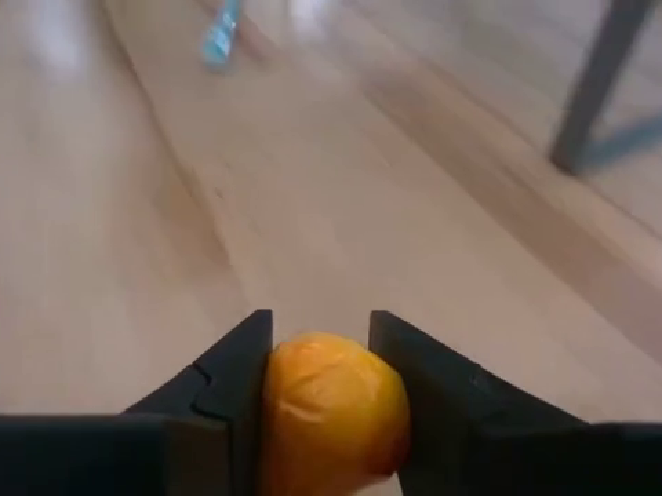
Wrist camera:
Give the depth of the spot at pixel (491, 64) relative to the camera. Tell me briefly.
Answer:
About 28.0cm.
Check whether the distance from the camera to the spot at pixel (86, 327) is below 30cm. (yes/no)
Answer:
Yes
Need depth of the spot at pixel (55, 350) from the camera. Answer in a sentence.
Answer:
I'd say 16.0cm.
Work out how far the spot at pixel (476, 263) is from the camera's viewpoint. Answer in a sentence.
Answer:
I'd say 18.5cm.
Less than 10cm between the lens and the spot at pixel (629, 368)? (yes/no)
Answer:
No
